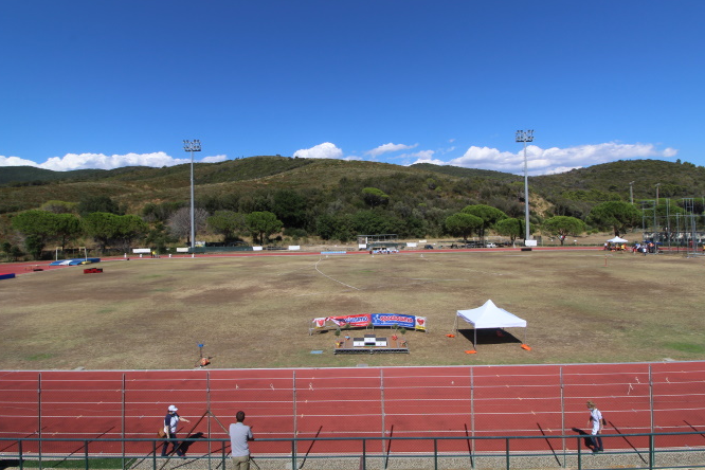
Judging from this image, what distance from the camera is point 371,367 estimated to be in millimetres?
16581

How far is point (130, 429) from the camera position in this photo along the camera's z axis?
1251 centimetres

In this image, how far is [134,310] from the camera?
1111 inches

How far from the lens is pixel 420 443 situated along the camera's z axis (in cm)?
1195

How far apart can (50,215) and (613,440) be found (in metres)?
78.8

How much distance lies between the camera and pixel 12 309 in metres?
29.5

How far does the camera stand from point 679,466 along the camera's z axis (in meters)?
9.77

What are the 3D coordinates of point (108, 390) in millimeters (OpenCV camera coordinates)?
(-8429, 5355, 15027)

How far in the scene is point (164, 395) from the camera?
1461cm

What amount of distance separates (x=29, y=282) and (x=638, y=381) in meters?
51.8

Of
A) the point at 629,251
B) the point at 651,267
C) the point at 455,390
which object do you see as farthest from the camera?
the point at 629,251

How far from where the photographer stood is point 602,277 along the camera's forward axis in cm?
3945

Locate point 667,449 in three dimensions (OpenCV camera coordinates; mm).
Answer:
(7423, 5060, 10669)

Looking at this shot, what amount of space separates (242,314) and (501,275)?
25968 mm

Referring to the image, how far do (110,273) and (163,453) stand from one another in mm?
45158

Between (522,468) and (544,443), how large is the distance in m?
1.76

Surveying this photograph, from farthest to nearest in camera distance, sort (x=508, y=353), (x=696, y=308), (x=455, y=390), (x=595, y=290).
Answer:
(x=595, y=290), (x=696, y=308), (x=508, y=353), (x=455, y=390)

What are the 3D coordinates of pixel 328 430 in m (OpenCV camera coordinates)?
(-0.67, 5.37, 12.17)

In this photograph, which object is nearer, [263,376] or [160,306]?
[263,376]

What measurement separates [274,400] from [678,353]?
16.0 m

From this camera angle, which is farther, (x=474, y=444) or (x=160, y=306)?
(x=160, y=306)

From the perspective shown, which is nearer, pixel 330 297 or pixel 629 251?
pixel 330 297

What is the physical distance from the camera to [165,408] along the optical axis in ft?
44.9
